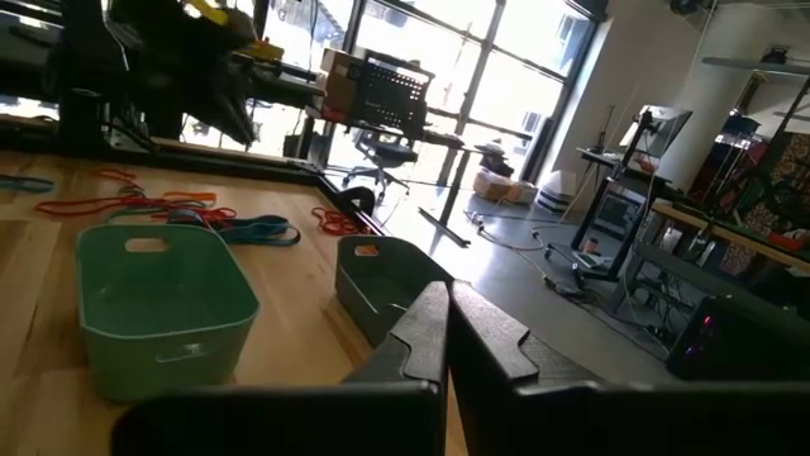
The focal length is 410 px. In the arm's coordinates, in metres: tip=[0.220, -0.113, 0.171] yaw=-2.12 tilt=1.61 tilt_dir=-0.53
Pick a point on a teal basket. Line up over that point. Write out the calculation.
Teal basket: at (167, 298)
Spot straight below the gripper: below the image
Gap right in the image ≈ -0.180 m
Gap up in the image ≈ 0.224 m
Image right, in the arm's axes = (cos(yaw), sin(yaw)) = (cos(-2.12), sin(-2.12)) = (-0.522, -0.853)
Image up, in the arm's axes = (-sin(yaw), cos(yaw)) = (0.853, -0.522)
Move = gap right × image right + gap up × image up = -0.180 × (-0.522, -0.853) + 0.224 × (0.853, -0.522) = (0.285, 0.037) m
Goal = tip + move = (0.220, -0.113) + (0.285, 0.037) = (0.505, -0.076) m
Distance to move = √(0.285² + 0.037²) = 0.287 m
Lined up to begin with (within 0.02 m)? 0.287 ≥ 0.02, so no
